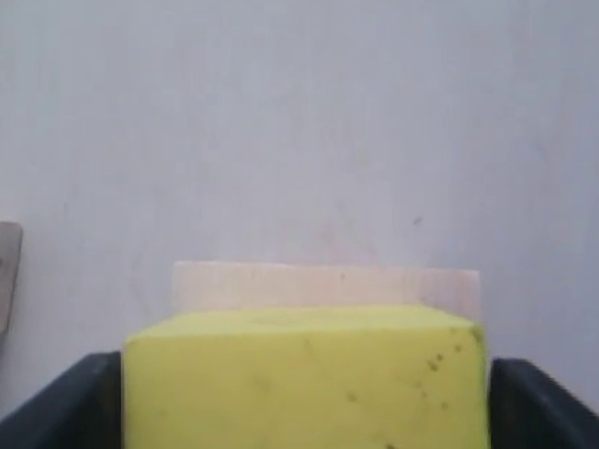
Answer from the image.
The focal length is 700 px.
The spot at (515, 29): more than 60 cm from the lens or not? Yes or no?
no

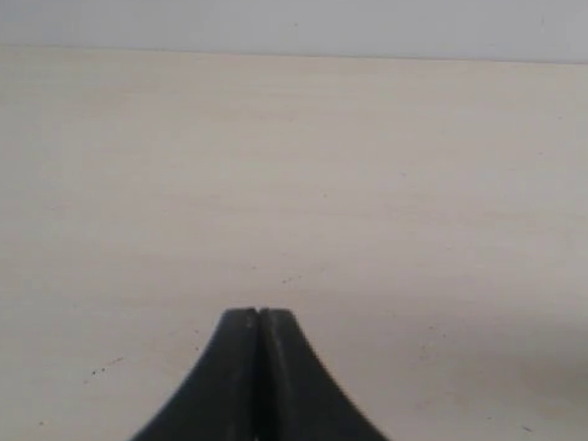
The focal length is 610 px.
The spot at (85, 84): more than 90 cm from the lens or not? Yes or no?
no

